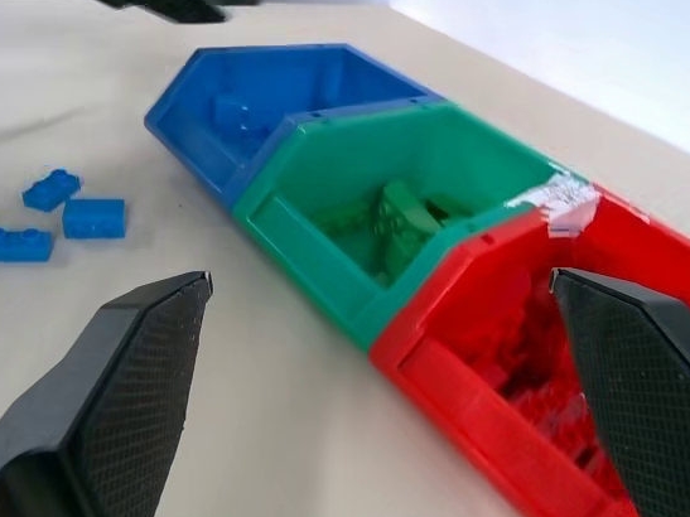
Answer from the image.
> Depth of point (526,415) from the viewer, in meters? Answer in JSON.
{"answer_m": 0.210}
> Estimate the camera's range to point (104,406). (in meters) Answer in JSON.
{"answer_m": 0.060}
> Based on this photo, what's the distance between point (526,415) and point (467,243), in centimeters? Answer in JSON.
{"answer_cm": 7.7}
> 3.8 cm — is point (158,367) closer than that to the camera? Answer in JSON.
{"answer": false}
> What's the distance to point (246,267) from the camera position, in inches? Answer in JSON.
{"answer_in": 11.5}
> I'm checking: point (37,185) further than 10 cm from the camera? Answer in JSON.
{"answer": true}
